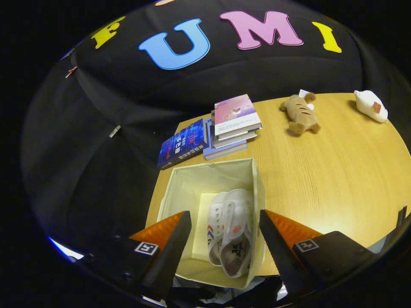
3D distance between the table at (x=333, y=171) and the dark blue book at (x=181, y=145) (centimetres): 54.2
farther from lens, the cream fabric storage box at (x=187, y=188) or the dark blue book at (x=181, y=145): dark blue book
estimated depth of the brown plush toy at (x=301, y=115) (centimetres): 38.0
the table at (x=333, y=171) distance from viewpoint (centimetres): 26.5
the brown plush toy at (x=301, y=115) to the cream fabric storage box at (x=187, y=188) straight line (centimetres): 45.0
